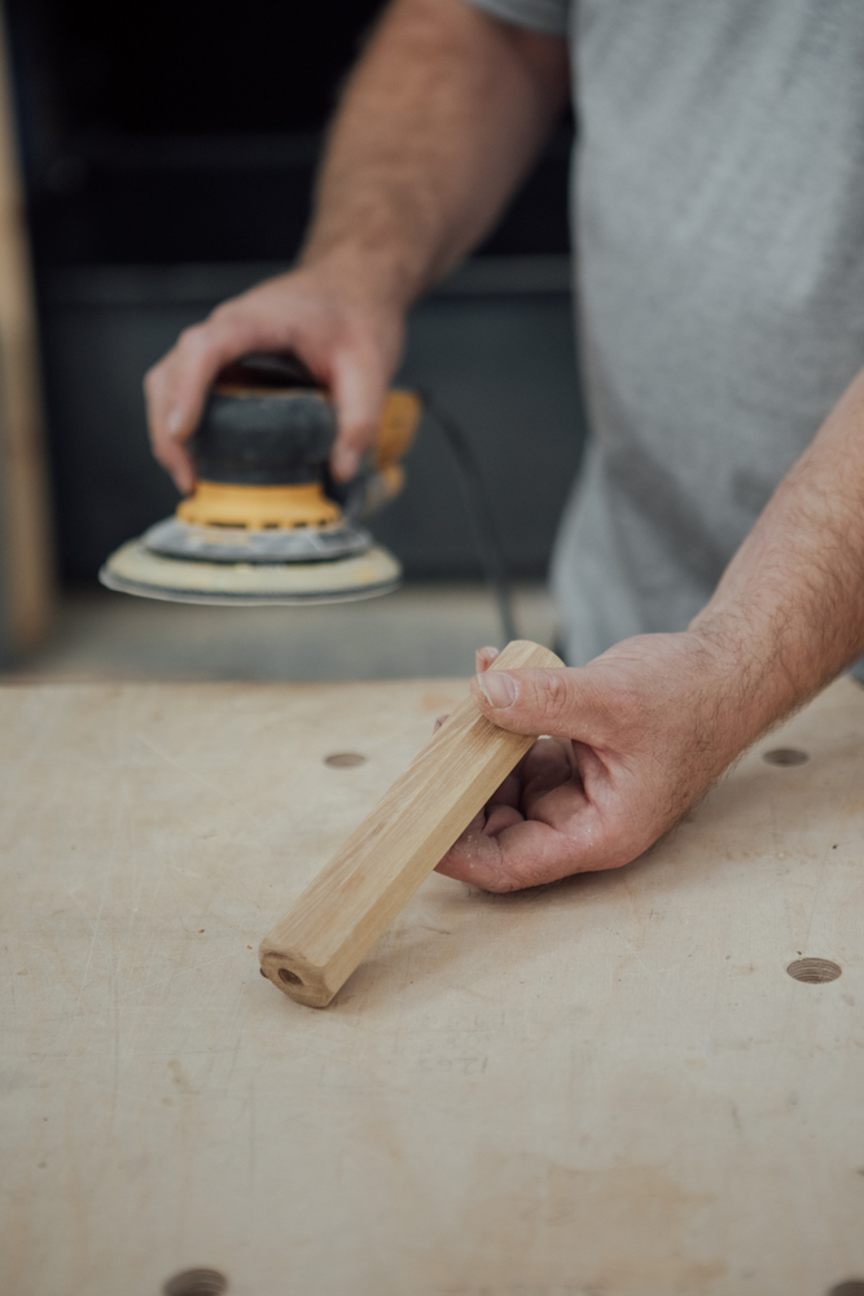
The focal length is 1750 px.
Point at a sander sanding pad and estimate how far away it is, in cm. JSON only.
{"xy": [249, 578], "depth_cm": 85.3}
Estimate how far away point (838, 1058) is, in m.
0.65
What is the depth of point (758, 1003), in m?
0.68
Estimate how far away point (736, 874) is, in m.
0.75
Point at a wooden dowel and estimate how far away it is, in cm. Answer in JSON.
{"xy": [394, 848], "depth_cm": 70.0}
